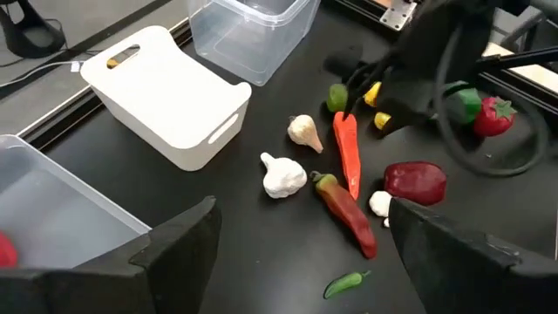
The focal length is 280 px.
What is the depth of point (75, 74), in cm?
150.3
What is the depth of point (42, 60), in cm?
151.3
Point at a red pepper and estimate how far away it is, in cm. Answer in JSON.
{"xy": [336, 195], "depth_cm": 38.7}
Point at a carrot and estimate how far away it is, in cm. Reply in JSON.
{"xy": [343, 126], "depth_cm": 44.4}
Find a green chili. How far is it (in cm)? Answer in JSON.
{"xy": [345, 283], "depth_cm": 35.2}
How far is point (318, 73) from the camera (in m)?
0.545
